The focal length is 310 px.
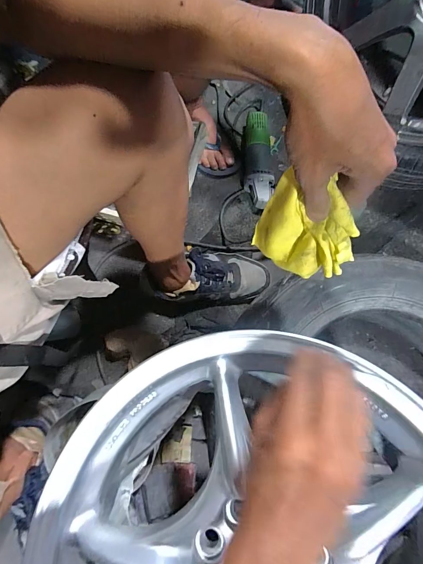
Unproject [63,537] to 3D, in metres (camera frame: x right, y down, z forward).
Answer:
(-0.139, 0.233, 0.331)

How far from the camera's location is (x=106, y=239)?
0.692 metres

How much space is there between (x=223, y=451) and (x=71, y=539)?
0.553 ft

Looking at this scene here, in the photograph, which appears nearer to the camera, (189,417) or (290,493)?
(290,493)

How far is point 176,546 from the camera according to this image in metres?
0.314

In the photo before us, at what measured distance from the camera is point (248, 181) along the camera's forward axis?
657 millimetres

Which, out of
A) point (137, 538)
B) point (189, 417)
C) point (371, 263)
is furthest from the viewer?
point (189, 417)

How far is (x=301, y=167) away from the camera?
210 millimetres

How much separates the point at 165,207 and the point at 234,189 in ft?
1.345

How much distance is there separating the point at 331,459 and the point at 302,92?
233 mm

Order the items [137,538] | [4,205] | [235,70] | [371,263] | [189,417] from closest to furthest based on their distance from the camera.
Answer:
[235,70] < [4,205] < [137,538] < [371,263] < [189,417]

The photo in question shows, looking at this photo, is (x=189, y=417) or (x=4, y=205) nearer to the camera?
(x=4, y=205)

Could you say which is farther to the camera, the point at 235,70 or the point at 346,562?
the point at 346,562

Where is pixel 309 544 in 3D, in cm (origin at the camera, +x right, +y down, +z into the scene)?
(6.5, 17.0, 23.4)

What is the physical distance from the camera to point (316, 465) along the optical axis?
0.724 feet

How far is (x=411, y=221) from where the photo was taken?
70.8cm

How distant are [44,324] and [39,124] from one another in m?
0.252

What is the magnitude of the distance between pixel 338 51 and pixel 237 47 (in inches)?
2.24

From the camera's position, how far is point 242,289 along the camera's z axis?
62.4 cm

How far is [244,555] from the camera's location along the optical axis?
235 mm

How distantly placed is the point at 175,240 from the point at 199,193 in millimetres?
317

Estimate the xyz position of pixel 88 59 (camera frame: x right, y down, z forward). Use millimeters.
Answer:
(-89, -161, 200)

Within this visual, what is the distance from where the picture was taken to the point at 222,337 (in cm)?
31.6
